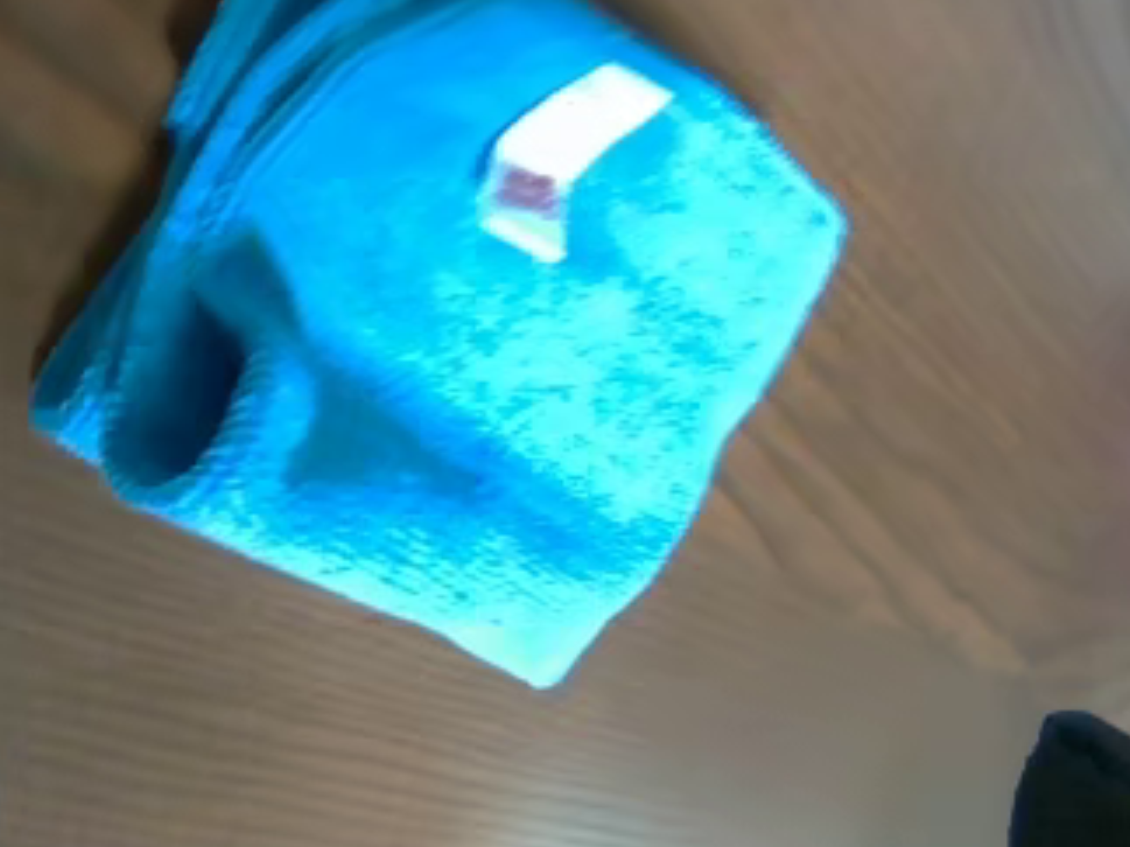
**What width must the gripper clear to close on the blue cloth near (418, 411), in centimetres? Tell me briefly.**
The physical width of the blue cloth near (418, 411) comes out to 9.6 centimetres.

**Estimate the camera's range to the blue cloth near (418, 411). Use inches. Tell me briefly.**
The blue cloth near (418, 411) has a depth from the camera of 7.9 inches.

